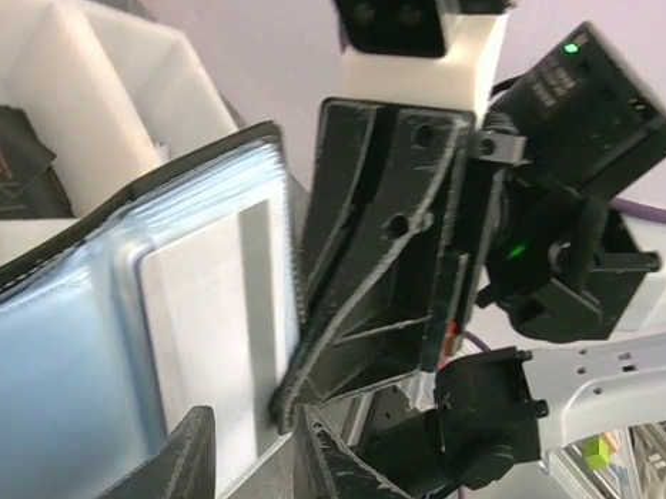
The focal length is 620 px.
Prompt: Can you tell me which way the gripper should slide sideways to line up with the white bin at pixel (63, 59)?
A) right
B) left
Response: B) left

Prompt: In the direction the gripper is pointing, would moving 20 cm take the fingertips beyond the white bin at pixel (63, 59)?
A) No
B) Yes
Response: A) No

